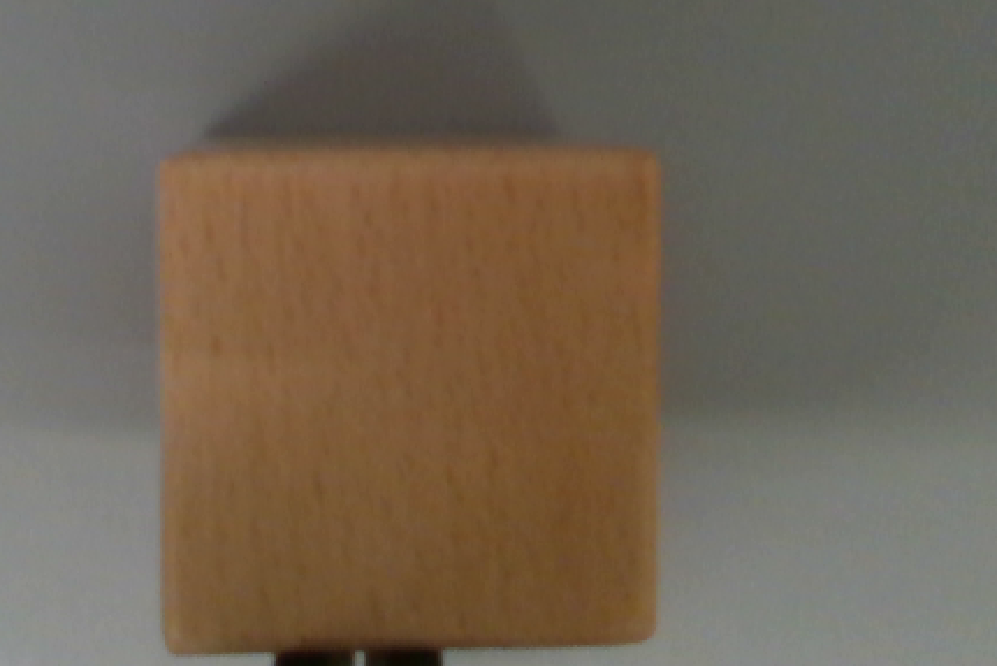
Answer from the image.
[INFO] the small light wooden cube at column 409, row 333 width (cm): 4.1
